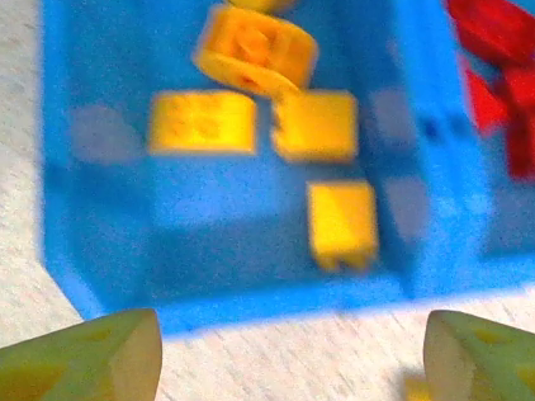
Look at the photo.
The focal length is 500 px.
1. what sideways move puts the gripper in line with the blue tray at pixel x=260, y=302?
0.014 m left
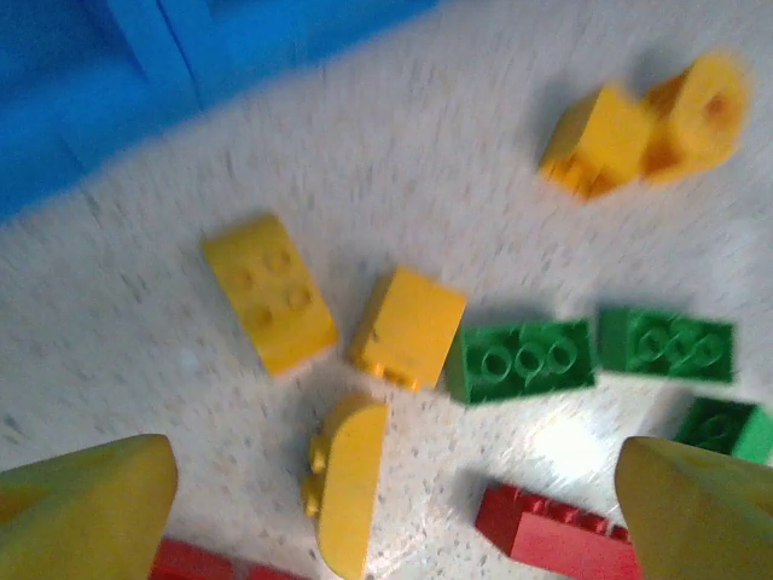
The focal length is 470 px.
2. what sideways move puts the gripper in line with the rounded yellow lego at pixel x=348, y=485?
0.016 m left
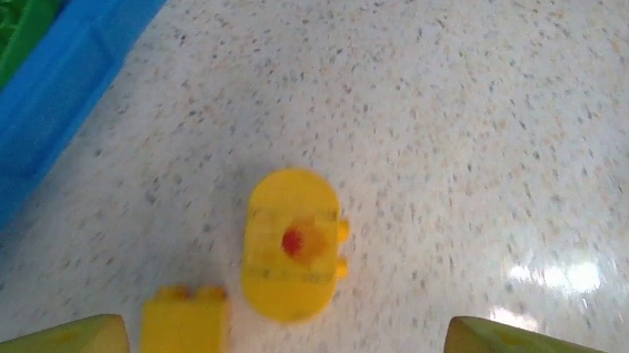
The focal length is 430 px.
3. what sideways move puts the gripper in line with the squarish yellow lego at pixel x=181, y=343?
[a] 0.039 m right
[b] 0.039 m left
[b]
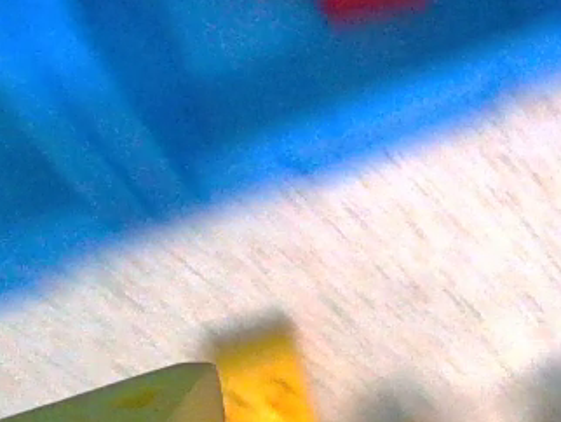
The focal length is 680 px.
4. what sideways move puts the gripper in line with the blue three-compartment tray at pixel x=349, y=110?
0.013 m left
